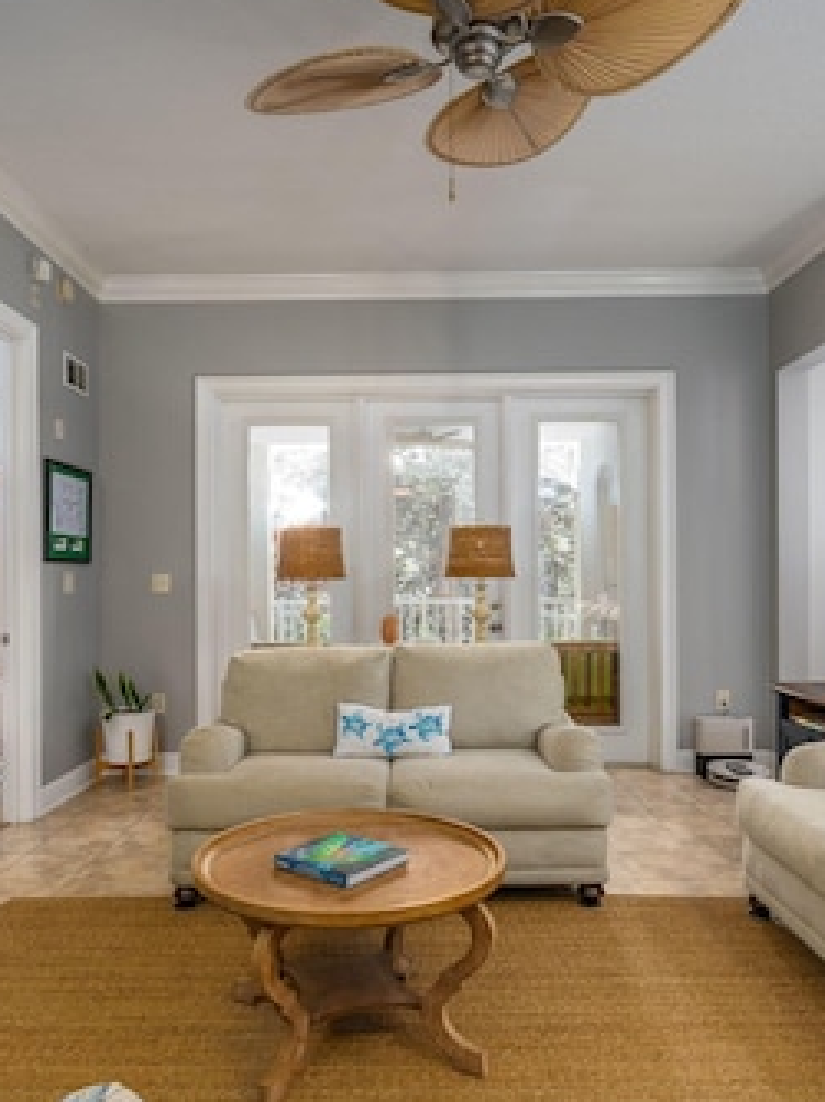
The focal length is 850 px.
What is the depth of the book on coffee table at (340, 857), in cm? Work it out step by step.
Endpoints: (274, 865), (407, 853)
Physical span ≈ 33.5 cm
Span in the image = √((407 − 274)² + (865 − 853)²) = 134 px
Depth = focal length × physical span / span in the image = 850 × 33.5 / 134 = 212.5 cm
